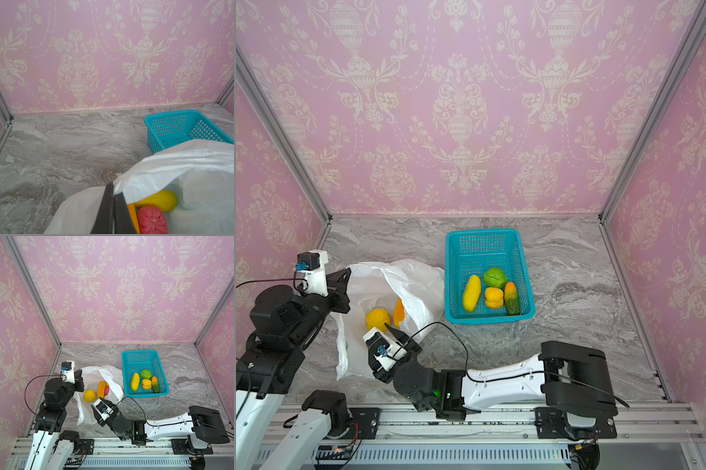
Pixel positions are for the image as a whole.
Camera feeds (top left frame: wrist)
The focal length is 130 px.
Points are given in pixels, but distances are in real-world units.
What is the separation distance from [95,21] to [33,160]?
1.615 feet

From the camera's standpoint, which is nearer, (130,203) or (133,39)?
(130,203)

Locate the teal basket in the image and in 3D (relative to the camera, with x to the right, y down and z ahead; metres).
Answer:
(171, 113), at (0.216, -0.014, 0.525)

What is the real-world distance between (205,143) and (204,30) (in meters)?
0.628

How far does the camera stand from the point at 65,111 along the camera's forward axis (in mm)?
623

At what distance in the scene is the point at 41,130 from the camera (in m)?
0.524

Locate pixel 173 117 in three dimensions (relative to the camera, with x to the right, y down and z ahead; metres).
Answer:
(0.229, 0.003, 0.537)

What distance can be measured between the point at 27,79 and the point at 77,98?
213mm

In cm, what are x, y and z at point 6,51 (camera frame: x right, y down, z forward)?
(-38.9, -21.6, 44.7)

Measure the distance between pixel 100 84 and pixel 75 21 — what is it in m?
0.241

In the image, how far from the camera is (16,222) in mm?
312

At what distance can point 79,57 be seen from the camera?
1.691ft

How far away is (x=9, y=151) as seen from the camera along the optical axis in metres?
0.443

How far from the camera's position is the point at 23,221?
0.316 meters

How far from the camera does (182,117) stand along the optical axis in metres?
0.553

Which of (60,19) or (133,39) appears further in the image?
(133,39)

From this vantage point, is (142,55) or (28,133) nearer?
(28,133)

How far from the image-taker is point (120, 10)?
0.455m
